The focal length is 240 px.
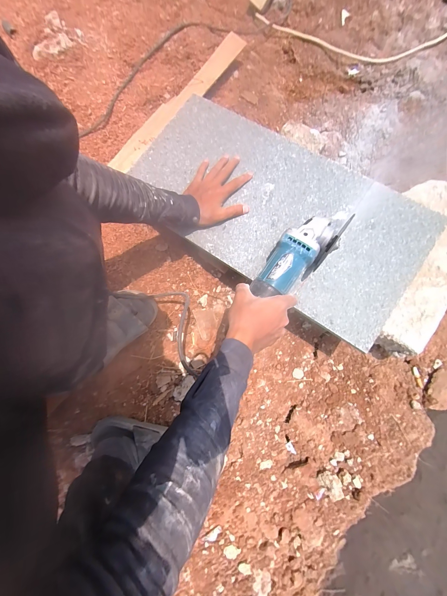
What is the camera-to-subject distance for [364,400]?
1.670 feet

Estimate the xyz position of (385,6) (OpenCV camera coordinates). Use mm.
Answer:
(482, -872, 755)

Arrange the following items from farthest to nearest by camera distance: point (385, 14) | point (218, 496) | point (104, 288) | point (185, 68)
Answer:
point (385, 14) > point (185, 68) > point (218, 496) > point (104, 288)

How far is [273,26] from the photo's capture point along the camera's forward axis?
0.75 meters

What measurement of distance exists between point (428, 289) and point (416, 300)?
0.03 meters

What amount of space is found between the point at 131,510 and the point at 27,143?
0.26 metres

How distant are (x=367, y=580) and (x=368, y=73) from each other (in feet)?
6.37

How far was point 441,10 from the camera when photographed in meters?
0.77

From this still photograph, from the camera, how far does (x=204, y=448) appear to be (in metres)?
0.23

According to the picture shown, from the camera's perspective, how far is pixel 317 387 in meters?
0.52

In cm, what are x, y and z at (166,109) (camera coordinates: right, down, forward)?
(-13.4, -44.0, 57.1)

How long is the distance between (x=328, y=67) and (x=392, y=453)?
3.324ft

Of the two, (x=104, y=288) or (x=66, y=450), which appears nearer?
(x=104, y=288)

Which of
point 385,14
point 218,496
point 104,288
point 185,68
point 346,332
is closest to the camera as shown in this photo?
point 104,288

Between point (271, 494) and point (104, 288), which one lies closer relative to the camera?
point (104, 288)

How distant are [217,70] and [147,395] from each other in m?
0.78

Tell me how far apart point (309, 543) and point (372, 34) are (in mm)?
1326

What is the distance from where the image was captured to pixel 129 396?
52.2cm

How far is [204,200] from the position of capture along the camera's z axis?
1.509ft

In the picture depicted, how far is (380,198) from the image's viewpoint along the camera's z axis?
1.551 ft

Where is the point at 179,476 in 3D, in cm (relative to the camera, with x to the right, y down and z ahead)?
(-3.9, 15.6, 21.1)

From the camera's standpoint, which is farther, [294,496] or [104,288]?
[294,496]

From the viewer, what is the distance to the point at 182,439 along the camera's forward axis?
232 millimetres
